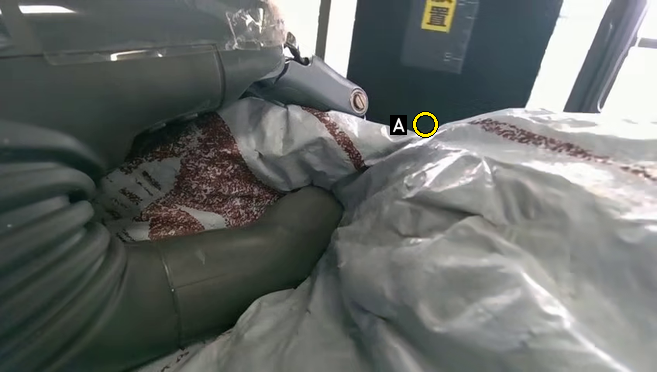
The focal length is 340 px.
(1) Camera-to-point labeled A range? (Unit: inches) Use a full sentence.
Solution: Seen from the camera, the point labeled A lies at a depth of 11.6in.
